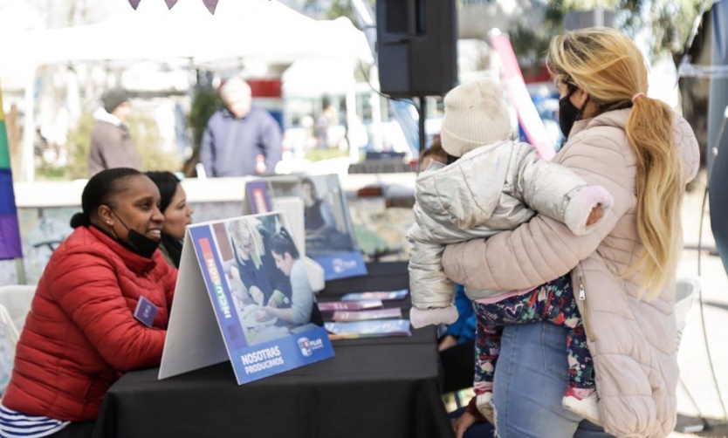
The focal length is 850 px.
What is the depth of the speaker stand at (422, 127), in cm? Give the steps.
Edge pixels: (422, 95), (422, 152)
Actual span ≈ 35.4 cm
Span in the image = 152 - 95 = 57 px
Distance from the camera = focal length × actual span / span in the image = 850 × 35.4 / 57 = 527.9 cm
